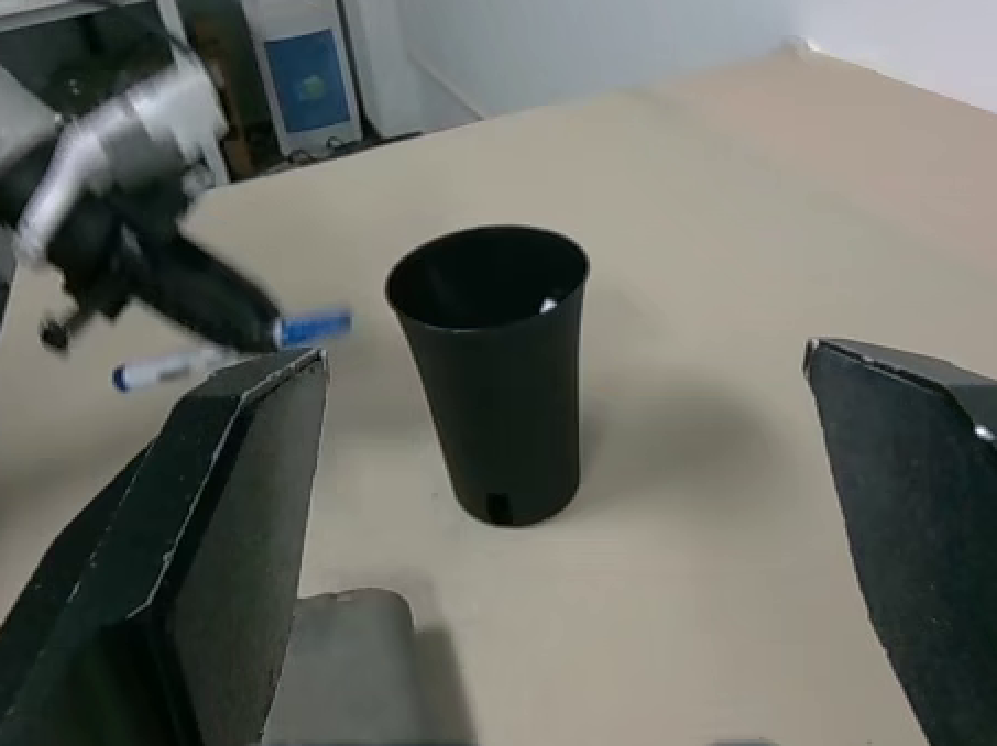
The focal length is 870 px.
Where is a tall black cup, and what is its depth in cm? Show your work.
Position in the image: (485, 298)
Endpoints: (476, 517), (491, 226)
Size in the image = sqrt((491 - 476)^2 + (517 - 226)^2) = 291 px
Real size: about 12.3 cm
Depth = focal length * real size / size in the image = 870 * 12.3 / 291 = 36.8 cm
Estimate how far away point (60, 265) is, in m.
0.37
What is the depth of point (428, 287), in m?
0.36
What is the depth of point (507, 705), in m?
0.30
